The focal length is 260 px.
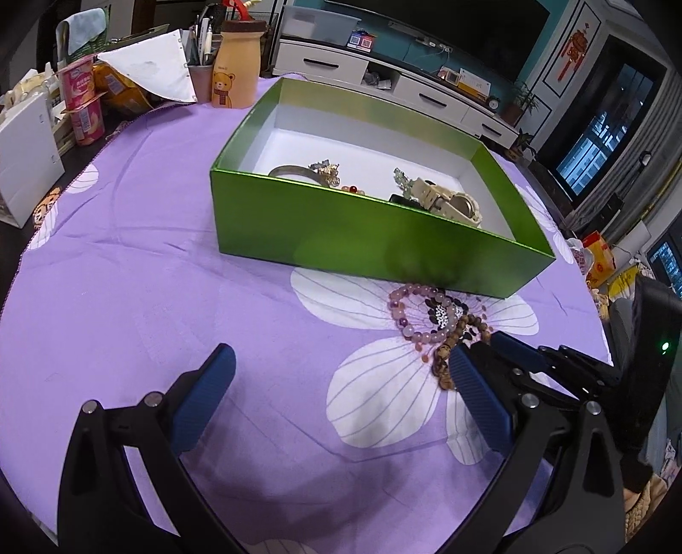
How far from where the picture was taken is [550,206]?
72.56 inches

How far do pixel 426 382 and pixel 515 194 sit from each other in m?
0.221

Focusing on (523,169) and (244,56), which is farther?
(523,169)

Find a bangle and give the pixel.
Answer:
(294, 171)

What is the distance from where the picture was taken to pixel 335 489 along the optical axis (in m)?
0.111

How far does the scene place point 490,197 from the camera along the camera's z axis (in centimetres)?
27.7

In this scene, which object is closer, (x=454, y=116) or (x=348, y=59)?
(x=348, y=59)

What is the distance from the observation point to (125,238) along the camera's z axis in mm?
155

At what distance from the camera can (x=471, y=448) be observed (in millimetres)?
141

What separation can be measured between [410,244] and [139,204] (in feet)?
0.744

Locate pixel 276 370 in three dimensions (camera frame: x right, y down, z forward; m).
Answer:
(-0.038, 0.060, 0.144)

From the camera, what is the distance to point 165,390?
0.375 ft

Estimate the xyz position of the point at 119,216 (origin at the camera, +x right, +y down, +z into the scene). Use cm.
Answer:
(-19.1, -4.7, 16.2)

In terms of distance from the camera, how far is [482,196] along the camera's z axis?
0.294 metres

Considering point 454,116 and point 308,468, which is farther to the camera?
point 454,116

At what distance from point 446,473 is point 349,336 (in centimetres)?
12.3

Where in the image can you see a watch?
(448, 200)

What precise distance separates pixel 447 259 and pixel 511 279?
0.085m

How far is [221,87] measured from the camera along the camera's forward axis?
0.273 meters
